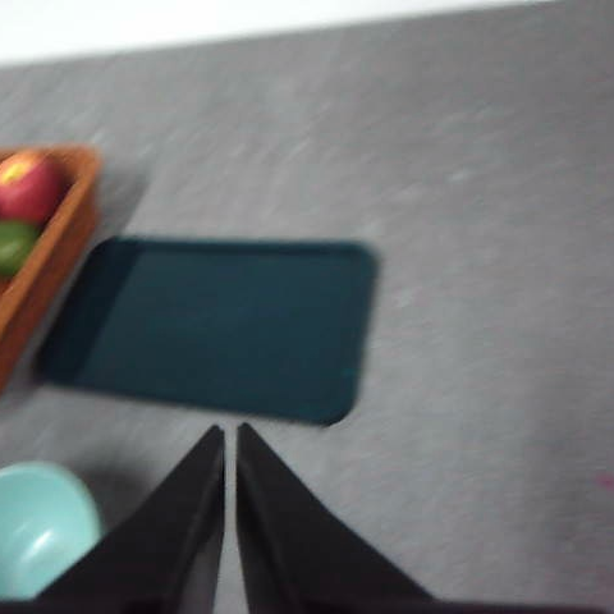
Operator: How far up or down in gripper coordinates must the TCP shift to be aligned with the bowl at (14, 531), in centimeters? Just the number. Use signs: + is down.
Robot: 20.2
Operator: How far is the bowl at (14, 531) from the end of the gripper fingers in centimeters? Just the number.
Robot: 31.3
